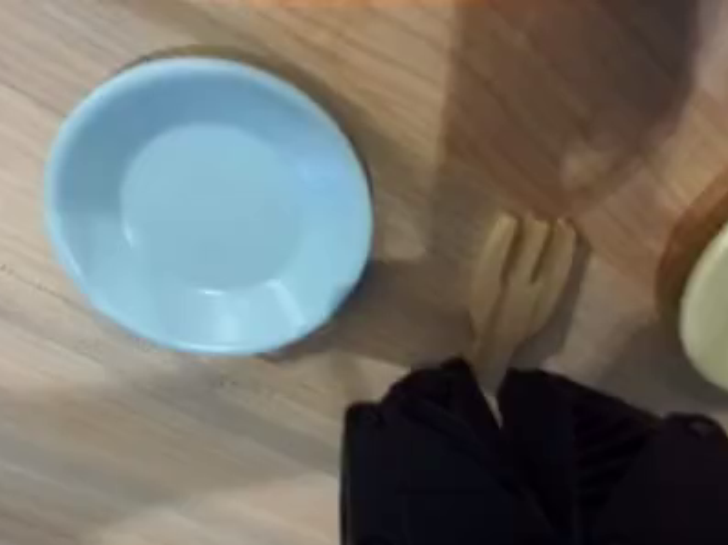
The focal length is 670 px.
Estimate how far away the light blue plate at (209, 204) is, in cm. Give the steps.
Real size ≈ 7.8 cm
Edges: (44, 206), (371, 206)
Apparent size = 371 − 44 = 327 px
Depth = focal length × real size ÷ apparent size = 670 × 7.8 ÷ 327 = 16.0 cm
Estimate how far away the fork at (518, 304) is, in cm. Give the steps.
Real size ≈ 2.5 cm
Edges: (471, 288), (551, 315)
Apparent size = √((551 − 471)² + (315 − 288)²) = 84 px
Depth = focal length × real size ÷ apparent size = 670 × 2.5 ÷ 84 = 19.9 cm
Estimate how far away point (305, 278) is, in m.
0.179
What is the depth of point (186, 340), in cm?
18.4
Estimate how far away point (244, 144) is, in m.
0.160
